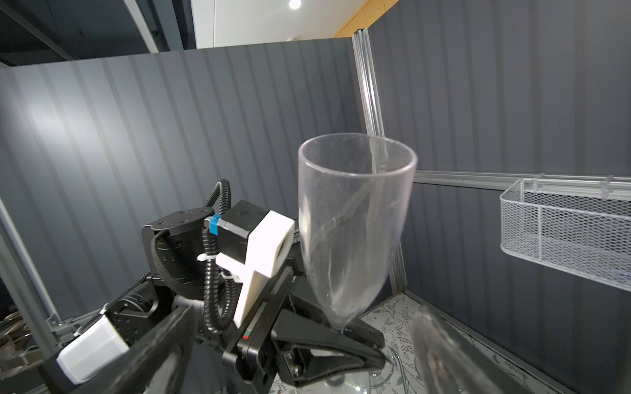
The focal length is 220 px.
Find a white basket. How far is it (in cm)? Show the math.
Pixel: (566, 218)
Endpoints: (565, 177), (565, 271)
Size in pixels = 271 − 177 = 94 px
Real size ≈ 16.4 cm
Distance = focal length × real size / size in pixels = 220 × 16.4 / 94 = 38.4 cm
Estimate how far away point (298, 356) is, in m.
0.178
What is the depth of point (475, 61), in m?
0.503
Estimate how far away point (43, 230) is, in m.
0.507
